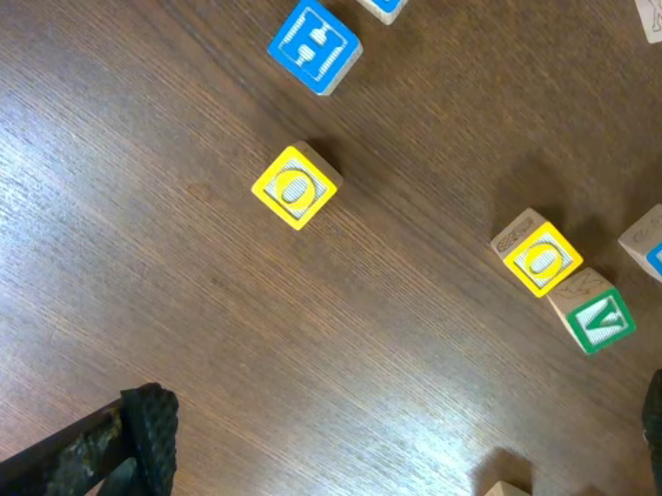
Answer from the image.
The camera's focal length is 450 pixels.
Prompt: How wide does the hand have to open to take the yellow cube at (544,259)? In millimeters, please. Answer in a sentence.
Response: For the yellow cube at (544,259), the width is 39 millimeters.

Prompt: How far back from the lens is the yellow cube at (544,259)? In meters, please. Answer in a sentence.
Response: The depth of the yellow cube at (544,259) is 0.225 meters.

